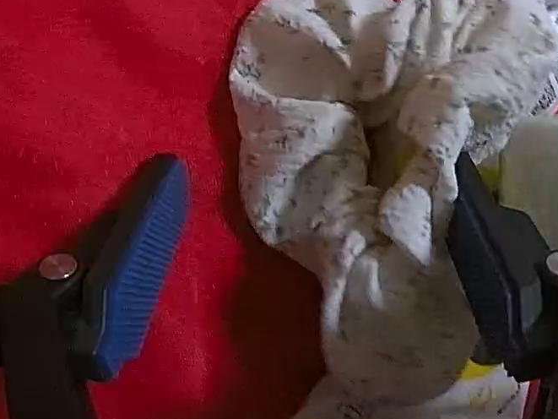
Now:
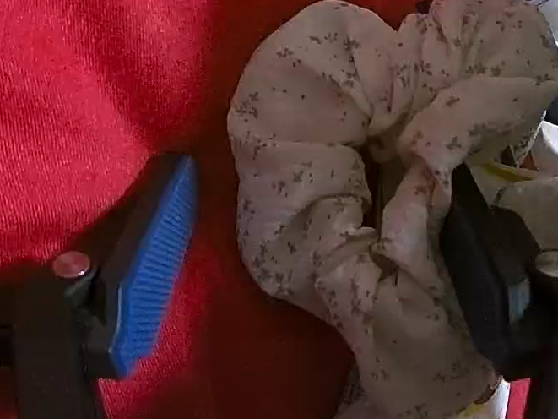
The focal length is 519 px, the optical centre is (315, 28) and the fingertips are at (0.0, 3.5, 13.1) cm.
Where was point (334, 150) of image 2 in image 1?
[334, 108]
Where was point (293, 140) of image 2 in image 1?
[295, 98]
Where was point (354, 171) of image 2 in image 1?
[353, 127]
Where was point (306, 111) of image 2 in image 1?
[306, 72]
